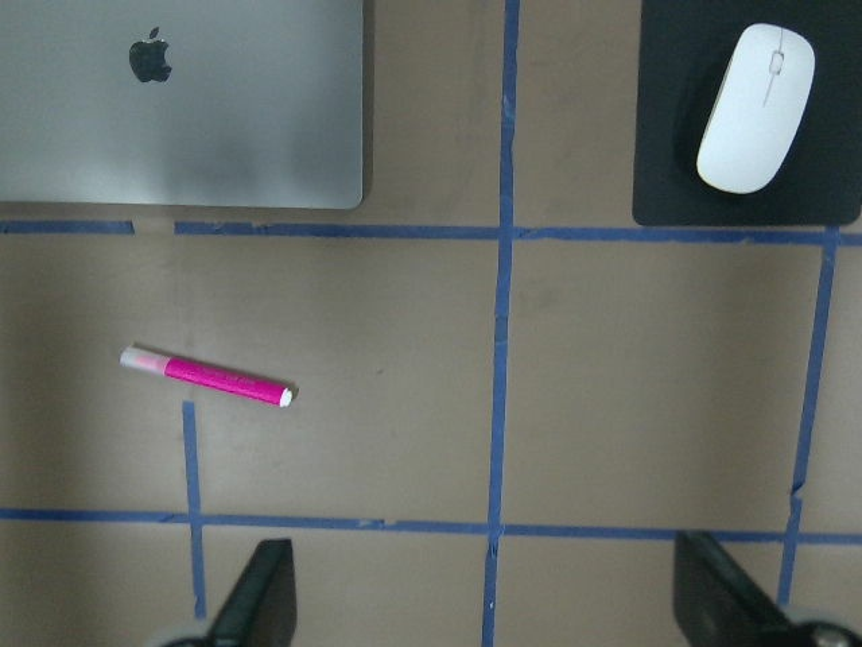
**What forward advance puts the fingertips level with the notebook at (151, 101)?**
Approx. 31 centimetres.

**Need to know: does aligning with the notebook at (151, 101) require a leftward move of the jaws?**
yes

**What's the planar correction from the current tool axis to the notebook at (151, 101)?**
22 centimetres left and 18 centimetres up.

